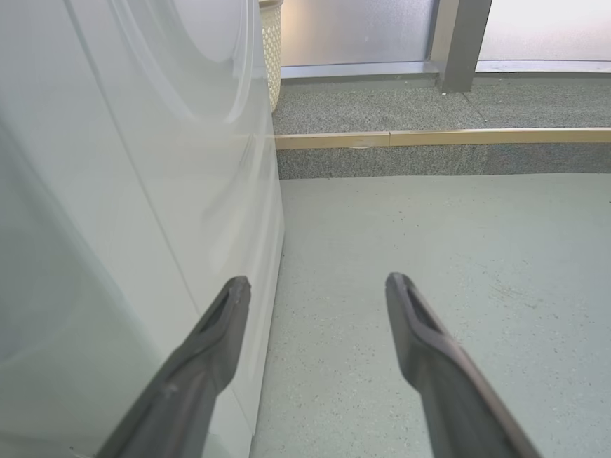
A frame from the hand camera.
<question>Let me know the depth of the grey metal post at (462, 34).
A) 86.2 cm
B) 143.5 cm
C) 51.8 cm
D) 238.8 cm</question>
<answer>A) 86.2 cm</answer>
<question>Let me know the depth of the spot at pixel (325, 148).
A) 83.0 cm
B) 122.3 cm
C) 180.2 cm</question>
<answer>A) 83.0 cm</answer>
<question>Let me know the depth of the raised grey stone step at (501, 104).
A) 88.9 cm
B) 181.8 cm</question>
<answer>A) 88.9 cm</answer>
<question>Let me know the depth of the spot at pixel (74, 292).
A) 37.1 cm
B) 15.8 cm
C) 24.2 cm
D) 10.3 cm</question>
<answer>B) 15.8 cm</answer>
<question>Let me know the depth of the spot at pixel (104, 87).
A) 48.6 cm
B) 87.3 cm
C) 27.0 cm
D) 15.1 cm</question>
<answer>D) 15.1 cm</answer>
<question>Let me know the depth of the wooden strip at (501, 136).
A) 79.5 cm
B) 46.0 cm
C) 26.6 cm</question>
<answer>A) 79.5 cm</answer>
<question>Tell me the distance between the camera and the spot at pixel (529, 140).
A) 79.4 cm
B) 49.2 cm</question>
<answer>A) 79.4 cm</answer>
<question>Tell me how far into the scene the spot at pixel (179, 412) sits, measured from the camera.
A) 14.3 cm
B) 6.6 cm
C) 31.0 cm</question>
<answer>B) 6.6 cm</answer>
